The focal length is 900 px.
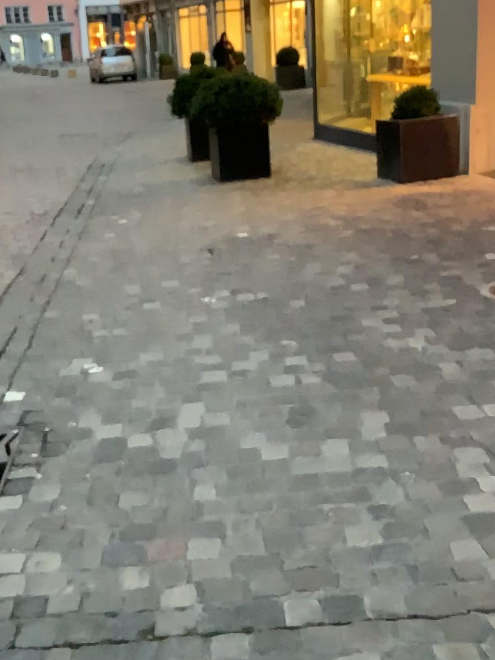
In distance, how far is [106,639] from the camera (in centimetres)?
206

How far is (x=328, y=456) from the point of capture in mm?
2860

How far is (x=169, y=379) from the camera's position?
3.56 metres

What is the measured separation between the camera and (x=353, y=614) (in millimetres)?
2097

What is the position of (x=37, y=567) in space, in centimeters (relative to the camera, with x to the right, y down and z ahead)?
(-54, 61, 235)

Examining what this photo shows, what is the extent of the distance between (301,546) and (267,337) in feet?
5.53

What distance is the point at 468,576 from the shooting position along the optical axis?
2221mm

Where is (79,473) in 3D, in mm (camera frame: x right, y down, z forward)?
(-526, 451, 2853)

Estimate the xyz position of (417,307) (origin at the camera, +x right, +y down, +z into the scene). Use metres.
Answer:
(0.79, -0.11, 4.26)

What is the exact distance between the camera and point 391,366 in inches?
140

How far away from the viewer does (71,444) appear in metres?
3.07

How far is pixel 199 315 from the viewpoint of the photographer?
14.2ft

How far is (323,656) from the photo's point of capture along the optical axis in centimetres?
196
